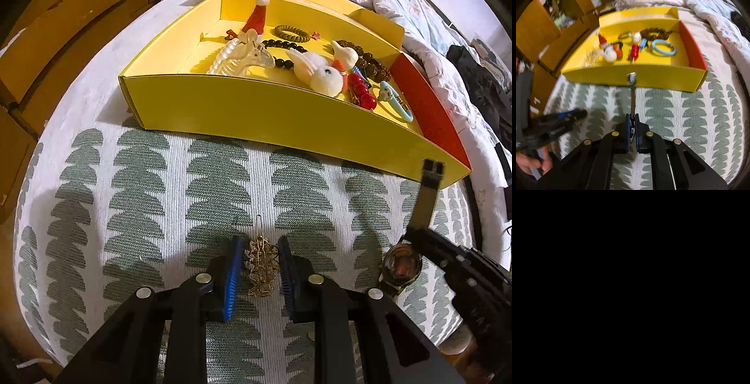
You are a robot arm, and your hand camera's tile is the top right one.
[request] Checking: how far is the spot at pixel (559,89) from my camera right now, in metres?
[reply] Maybe 0.25m.
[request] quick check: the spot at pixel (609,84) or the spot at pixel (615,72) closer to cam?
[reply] It looks like the spot at pixel (615,72) is nearer.
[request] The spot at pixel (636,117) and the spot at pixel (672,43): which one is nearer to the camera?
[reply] Looks like the spot at pixel (636,117).
